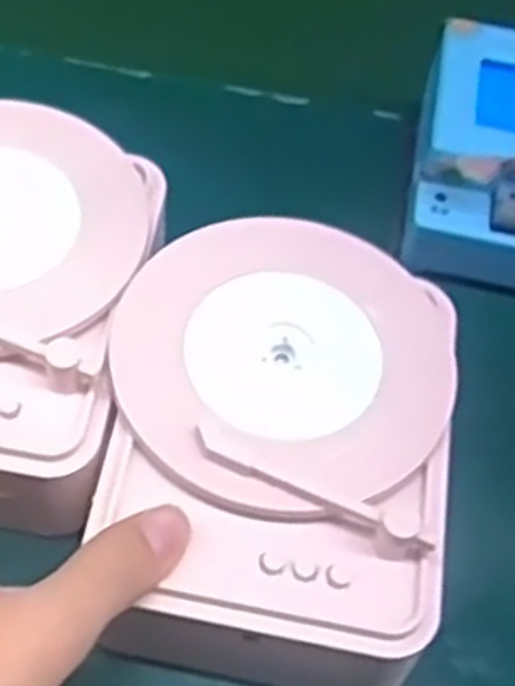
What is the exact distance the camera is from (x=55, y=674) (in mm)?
238

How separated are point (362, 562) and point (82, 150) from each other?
162mm

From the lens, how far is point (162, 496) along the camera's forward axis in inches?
11.37

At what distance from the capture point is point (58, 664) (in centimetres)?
23.9

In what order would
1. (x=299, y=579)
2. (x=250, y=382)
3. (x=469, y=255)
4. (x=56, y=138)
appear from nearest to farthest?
(x=299, y=579)
(x=250, y=382)
(x=56, y=138)
(x=469, y=255)

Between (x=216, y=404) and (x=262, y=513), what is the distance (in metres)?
0.035

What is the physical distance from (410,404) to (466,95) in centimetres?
14.3

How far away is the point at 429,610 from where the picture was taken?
0.283 metres

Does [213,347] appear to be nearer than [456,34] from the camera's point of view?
Yes

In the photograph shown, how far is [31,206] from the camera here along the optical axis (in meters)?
0.337

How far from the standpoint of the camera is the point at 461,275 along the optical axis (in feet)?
1.314

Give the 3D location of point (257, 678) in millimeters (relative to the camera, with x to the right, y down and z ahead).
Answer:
(0, 98, 311)

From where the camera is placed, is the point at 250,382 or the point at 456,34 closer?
the point at 250,382

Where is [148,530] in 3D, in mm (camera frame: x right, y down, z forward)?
(-28, 49, 275)

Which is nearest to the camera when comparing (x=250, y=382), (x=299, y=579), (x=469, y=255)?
(x=299, y=579)

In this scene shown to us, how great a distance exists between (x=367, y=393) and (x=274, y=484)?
0.042 metres

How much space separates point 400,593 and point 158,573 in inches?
2.54

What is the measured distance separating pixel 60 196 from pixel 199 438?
10.1 centimetres

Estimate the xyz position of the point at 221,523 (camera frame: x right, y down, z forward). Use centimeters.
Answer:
(-1.0, 4.9, 28.6)

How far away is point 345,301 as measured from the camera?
1.075 ft

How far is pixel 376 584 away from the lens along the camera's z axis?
284mm

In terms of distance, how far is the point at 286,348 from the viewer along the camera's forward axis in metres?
0.319
